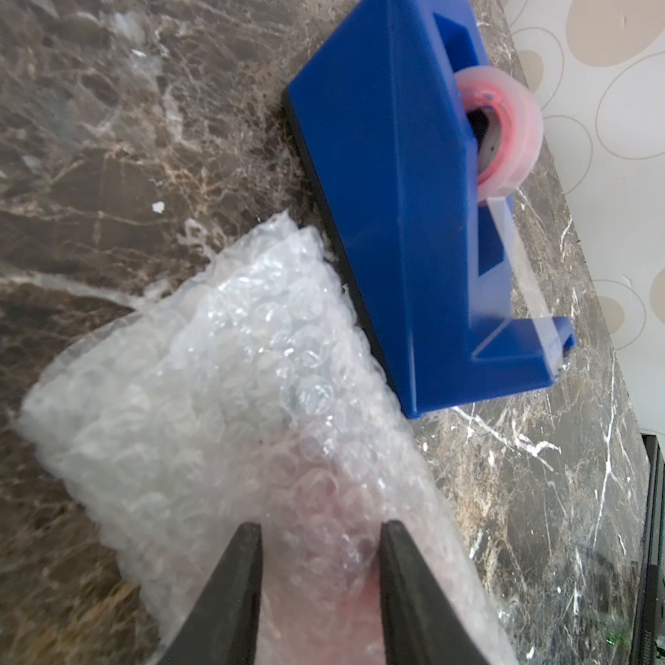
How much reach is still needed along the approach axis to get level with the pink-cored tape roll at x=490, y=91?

The pink-cored tape roll at x=490, y=91 is 3.5 in ahead.

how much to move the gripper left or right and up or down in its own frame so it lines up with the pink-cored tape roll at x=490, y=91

It's 2.4 in to the right and 3.9 in up.

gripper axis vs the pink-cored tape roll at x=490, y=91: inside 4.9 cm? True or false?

false

